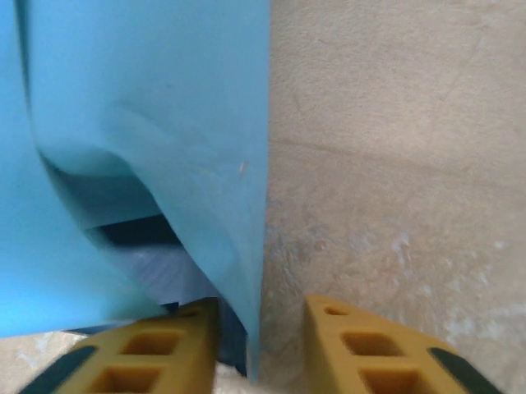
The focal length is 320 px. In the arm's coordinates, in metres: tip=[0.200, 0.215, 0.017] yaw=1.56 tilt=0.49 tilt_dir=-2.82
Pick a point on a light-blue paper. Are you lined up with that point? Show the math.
Light-blue paper: at (134, 93)
Going straight down, the gripper lands at: (263, 311)
Offset right in the picture ≈ -0.035 m
Offset up in the picture ≈ 0.062 m
Picture right, in the arm's axes = (cos(yaw), sin(yaw)) = (cos(1.56), sin(1.56)) = (0.011, 1.000)
Picture up, in the arm's axes = (-sin(yaw), cos(yaw)) = (-1.000, 0.011)
Move = offset right * picture right + offset up * picture up = -0.035 * (0.011, 1.000) + 0.062 * (-1.000, 0.011) = (-0.062, -0.034) m
Goal = tip + move = (0.200, 0.215) + (-0.062, -0.034) = (0.138, 0.181) m
Distance to move = sqrt((-0.062)^2 + (-0.034)^2) = 0.071 m
Lined up (within 0.02 m)? 0.071 >= 0.02, so no
